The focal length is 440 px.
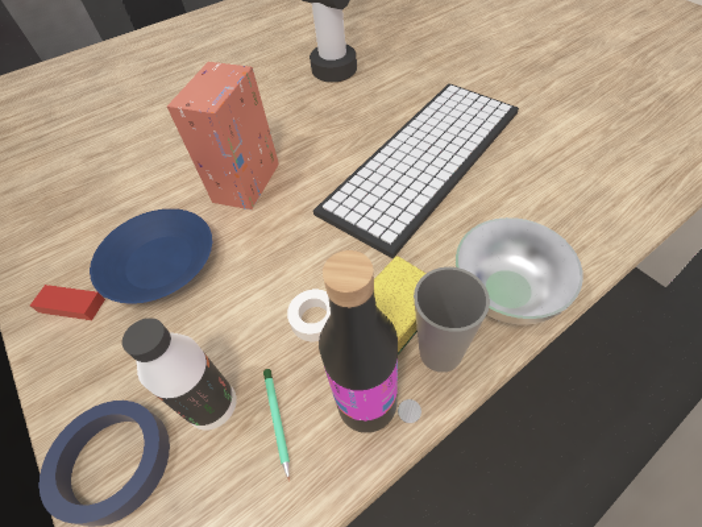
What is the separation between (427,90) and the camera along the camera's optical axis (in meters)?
0.754

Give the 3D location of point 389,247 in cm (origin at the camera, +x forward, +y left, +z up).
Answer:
(54.1, -4.8, 2.1)

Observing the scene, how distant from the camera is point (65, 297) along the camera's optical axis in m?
0.534

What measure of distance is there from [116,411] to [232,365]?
4.39 inches

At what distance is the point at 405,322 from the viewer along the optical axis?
0.453 metres

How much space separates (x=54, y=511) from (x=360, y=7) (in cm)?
99.6

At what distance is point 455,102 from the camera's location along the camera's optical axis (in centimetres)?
70.0

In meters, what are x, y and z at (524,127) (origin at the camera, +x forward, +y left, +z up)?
(0.677, -0.277, 0.216)

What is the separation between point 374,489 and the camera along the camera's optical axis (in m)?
0.400

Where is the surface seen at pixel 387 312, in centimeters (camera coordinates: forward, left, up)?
(46.1, -4.0, -5.2)

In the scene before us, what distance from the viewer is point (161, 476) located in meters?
0.422

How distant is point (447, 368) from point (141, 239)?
16.57 inches

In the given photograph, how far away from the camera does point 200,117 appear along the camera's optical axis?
501 millimetres

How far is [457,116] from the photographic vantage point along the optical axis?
678 millimetres

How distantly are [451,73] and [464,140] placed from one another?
212 millimetres

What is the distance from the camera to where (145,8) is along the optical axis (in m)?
2.263

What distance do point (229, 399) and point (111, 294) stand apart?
204 mm

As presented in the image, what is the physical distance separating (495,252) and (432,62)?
18.11 inches
